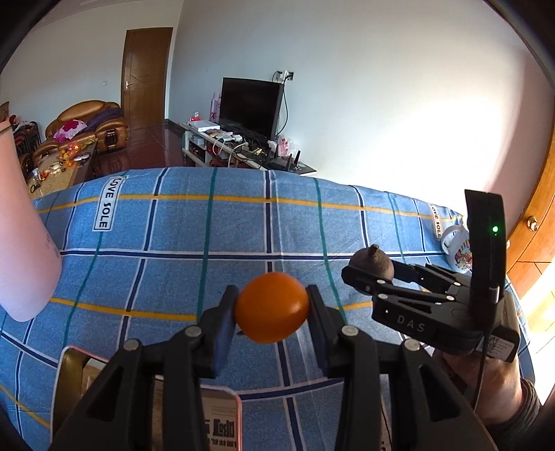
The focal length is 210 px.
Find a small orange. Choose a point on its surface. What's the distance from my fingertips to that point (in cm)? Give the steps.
Where the fingertips would meet: pixel (271, 292), depth ≈ 13.1 cm
Small orange: pixel (272, 304), depth ≈ 9.5 cm
Ahead = object depth - fingertip depth = 9.5 - 13.1 = -3.6 cm
Right of the fingertips ≈ 0.1 cm
Down from the fingertips ≈ -0.4 cm
Total distance = √(ahead² + right² + down²) = √((-3.6)² + 0.1² + (-0.4)²) = 3.6 cm
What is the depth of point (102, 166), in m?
1.946
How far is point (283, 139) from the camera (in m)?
1.401
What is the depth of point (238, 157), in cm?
134.1
